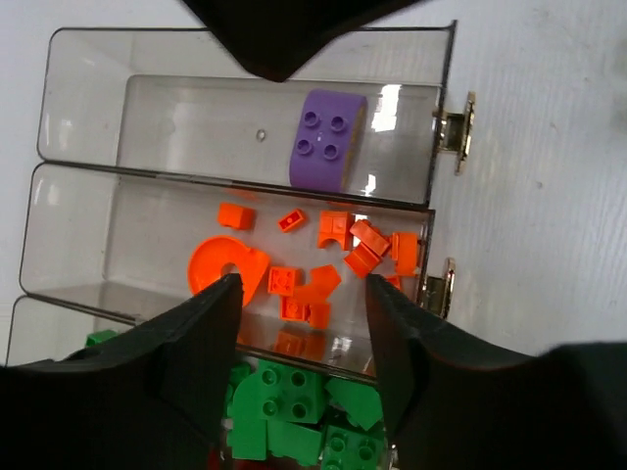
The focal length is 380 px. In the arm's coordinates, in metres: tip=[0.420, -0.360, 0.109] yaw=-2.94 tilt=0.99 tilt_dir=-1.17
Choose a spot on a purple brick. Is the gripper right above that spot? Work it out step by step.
Purple brick: at (334, 115)
Spot straight below the gripper: (347, 276)
Offset right in the image ≈ -0.001 m
Offset up in the image ≈ 0.090 m
Image right, in the arm's axes = (cos(yaw), sin(yaw)) = (cos(-2.94), sin(-2.94)) = (-0.980, -0.200)
Image up, in the arm's axes = (-sin(yaw), cos(yaw)) = (0.200, -0.980)
Move = offset right * image right + offset up * image up = -0.001 * (-0.980, -0.200) + 0.090 * (0.200, -0.980) = (0.019, -0.088) m
New position = tip + move = (0.420, -0.360) + (0.019, -0.088) = (0.439, -0.448) m
Distance to move = sqrt(0.019^2 + (-0.088)^2) = 0.090 m
Lined up (within 0.02 m)? 0.090 >= 0.02, so no
